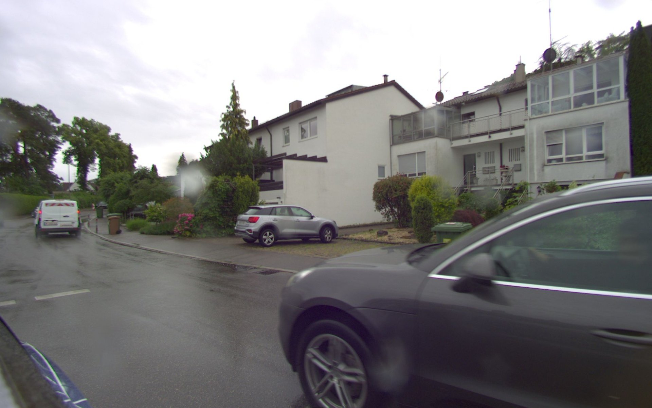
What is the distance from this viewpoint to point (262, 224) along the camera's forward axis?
38.7ft

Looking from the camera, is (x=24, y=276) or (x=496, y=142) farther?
(x=496, y=142)

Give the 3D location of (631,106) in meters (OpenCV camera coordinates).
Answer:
(12.95, -3.90, 14.14)

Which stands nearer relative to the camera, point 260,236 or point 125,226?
point 260,236

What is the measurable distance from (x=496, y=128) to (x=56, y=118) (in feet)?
282

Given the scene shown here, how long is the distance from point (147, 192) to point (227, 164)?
9528 millimetres

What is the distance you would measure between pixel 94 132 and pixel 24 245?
265 feet

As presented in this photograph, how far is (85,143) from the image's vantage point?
75.2 meters

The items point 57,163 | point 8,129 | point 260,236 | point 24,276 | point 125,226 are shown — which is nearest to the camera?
point 24,276

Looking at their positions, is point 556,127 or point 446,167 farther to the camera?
point 446,167

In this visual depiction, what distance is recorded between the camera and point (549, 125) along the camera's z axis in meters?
16.4

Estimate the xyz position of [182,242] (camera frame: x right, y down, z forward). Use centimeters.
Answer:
(-571, 158, 1393)

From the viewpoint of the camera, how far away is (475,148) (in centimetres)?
2240

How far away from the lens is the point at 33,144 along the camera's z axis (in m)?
60.0

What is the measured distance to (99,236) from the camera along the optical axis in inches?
699

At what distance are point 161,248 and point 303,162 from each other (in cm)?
916

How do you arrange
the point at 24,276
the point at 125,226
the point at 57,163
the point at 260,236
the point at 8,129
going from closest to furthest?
the point at 24,276 → the point at 260,236 → the point at 125,226 → the point at 8,129 → the point at 57,163

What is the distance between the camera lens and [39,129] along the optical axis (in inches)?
2497

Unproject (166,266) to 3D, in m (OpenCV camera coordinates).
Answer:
(-8.15, 3.27, 17.90)

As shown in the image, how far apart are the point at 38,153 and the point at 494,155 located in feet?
258

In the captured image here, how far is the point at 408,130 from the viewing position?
996 inches

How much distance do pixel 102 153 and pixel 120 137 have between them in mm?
6355

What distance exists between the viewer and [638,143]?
45.7 feet
